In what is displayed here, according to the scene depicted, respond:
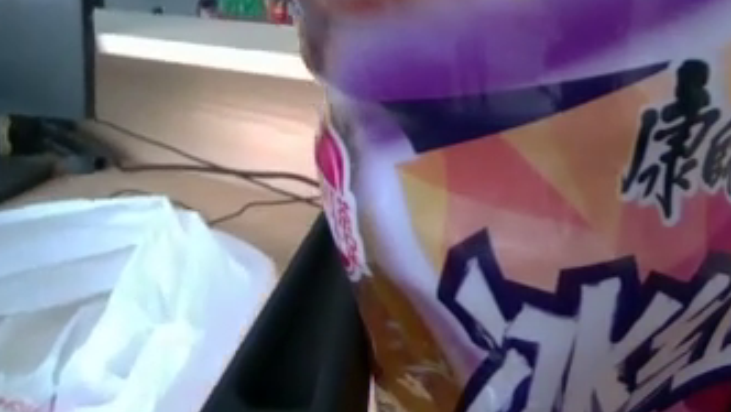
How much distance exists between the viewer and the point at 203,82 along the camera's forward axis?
802mm

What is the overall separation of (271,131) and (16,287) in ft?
0.950

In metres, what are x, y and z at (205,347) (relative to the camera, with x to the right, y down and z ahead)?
(-0.081, 0.074, 0.387)

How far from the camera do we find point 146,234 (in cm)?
52.6

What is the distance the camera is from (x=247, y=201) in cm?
73.0

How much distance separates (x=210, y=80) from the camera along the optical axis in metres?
0.795

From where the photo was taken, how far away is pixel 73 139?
0.919 meters

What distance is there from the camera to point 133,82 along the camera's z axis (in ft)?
2.856

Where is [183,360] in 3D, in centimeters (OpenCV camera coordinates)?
(-8.9, 7.8, 37.5)

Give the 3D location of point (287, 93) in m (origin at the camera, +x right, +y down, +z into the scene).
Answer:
(-0.074, -0.111, 0.730)

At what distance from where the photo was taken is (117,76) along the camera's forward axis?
2.895 feet

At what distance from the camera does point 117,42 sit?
2.497 ft

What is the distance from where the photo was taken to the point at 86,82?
730mm

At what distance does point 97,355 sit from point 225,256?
90 millimetres
